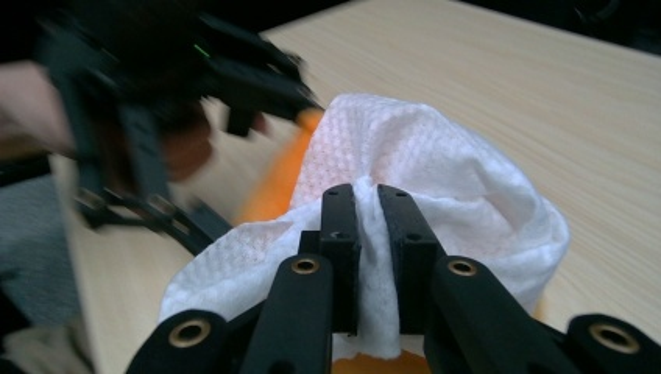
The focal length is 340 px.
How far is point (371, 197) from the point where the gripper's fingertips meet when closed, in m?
0.01

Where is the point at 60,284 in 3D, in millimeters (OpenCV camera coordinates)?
(-821, 294, 1023)

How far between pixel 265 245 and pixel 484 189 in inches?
2.88

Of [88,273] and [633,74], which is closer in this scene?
[88,273]

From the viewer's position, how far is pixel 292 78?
0.18m

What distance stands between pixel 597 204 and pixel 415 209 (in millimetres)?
238

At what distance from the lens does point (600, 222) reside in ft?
0.78

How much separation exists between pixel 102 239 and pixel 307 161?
0.23 metres

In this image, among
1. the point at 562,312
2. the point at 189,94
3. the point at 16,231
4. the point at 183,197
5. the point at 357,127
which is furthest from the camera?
the point at 16,231

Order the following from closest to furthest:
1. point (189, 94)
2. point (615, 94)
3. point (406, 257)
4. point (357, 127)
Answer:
1. point (406, 257)
2. point (357, 127)
3. point (189, 94)
4. point (615, 94)

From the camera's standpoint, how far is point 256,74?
0.17 m

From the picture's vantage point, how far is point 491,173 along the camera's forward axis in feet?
0.34

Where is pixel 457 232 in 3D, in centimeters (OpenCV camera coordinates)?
(4.2, 1.5, 11.0)

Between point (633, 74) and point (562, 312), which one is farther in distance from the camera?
point (633, 74)

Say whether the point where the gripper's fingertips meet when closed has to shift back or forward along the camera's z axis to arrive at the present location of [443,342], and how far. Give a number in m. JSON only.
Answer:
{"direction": "back", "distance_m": 0.047}

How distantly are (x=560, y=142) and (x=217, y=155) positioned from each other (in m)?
0.31

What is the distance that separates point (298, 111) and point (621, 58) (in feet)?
1.39

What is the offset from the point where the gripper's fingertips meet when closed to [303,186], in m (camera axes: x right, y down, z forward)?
(-0.019, -0.009, 0.014)

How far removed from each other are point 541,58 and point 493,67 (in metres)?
0.06

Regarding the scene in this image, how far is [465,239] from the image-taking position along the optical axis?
0.11 m

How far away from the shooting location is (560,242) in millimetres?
105

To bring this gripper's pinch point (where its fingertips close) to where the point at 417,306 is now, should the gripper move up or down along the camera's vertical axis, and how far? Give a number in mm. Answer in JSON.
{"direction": "down", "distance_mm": 19}

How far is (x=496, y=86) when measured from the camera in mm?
366

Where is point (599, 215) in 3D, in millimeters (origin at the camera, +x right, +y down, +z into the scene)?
(194, 20, 241)

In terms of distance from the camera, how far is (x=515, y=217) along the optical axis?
10.9cm

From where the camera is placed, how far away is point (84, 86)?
0.14 m
